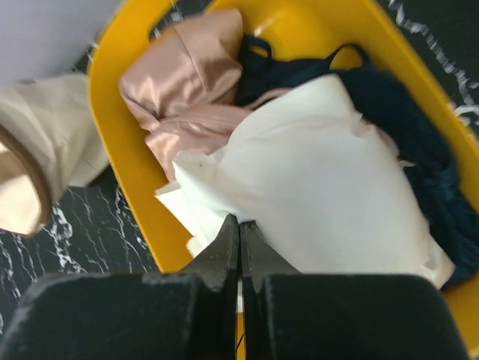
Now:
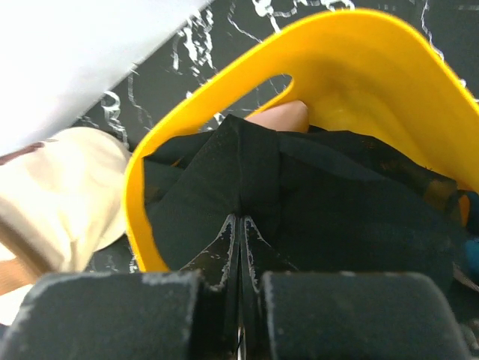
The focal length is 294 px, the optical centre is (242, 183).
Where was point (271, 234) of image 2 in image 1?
moved
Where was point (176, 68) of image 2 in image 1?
hidden
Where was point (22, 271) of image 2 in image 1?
[14, 163]
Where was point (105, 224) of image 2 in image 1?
[88, 143]
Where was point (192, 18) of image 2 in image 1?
out of view
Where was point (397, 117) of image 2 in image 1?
[313, 12]
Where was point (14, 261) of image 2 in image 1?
[7, 153]
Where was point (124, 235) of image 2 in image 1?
[111, 167]
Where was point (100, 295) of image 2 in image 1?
on the gripper
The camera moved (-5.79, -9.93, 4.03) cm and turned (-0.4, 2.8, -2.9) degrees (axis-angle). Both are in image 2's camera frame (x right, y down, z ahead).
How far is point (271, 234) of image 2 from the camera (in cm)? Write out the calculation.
Match in image 1: it moved, so can't triangulate
Estimated depth ≈ 14.2 cm
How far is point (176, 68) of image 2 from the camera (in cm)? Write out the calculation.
Match in image 1: hidden, so can't triangulate
Estimated depth ≈ 32.7 cm
